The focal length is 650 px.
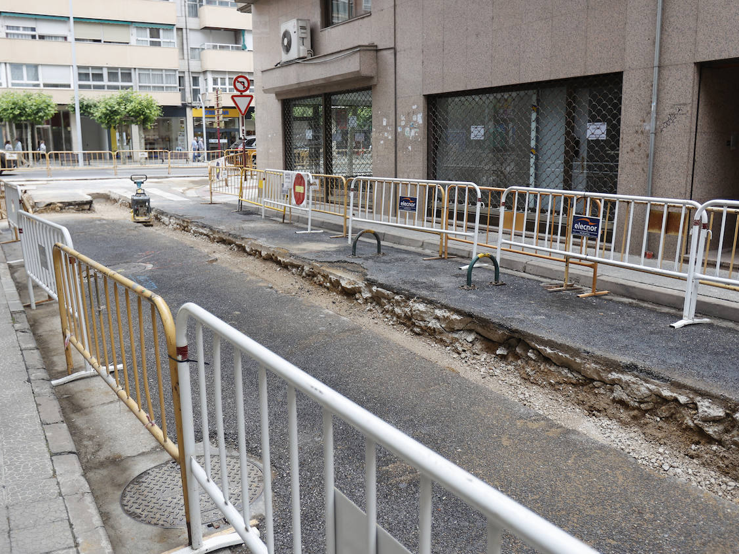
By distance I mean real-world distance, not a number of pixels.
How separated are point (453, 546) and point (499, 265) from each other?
6.15 meters

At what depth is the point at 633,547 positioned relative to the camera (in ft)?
10.6

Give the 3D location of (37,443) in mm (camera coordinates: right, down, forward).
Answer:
(-2062, 1037, 4005)

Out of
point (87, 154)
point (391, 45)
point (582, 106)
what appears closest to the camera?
point (582, 106)

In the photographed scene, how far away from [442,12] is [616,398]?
9390 mm

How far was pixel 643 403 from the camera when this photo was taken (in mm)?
4820

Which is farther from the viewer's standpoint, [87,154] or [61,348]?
[87,154]

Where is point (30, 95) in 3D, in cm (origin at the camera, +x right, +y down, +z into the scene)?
(-2284, -1225, 4341)

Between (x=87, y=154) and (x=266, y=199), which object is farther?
(x=87, y=154)

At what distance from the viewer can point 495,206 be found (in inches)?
477

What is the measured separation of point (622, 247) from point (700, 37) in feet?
10.2

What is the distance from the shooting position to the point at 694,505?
12.1ft

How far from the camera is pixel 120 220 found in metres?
16.1

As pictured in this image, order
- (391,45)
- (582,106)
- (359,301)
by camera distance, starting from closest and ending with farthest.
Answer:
(359,301)
(582,106)
(391,45)

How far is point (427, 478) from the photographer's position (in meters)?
1.61

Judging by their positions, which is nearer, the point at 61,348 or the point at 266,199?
the point at 61,348

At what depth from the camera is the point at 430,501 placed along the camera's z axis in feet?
5.43

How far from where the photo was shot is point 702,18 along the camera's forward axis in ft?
26.7

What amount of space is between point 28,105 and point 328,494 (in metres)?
48.5

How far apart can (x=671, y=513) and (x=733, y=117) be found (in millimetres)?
6991

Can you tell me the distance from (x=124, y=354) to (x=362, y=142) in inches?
478

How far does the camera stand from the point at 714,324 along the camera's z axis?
20.7 ft

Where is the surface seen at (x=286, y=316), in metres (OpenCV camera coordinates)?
(-0.94, 0.44, 7.31)
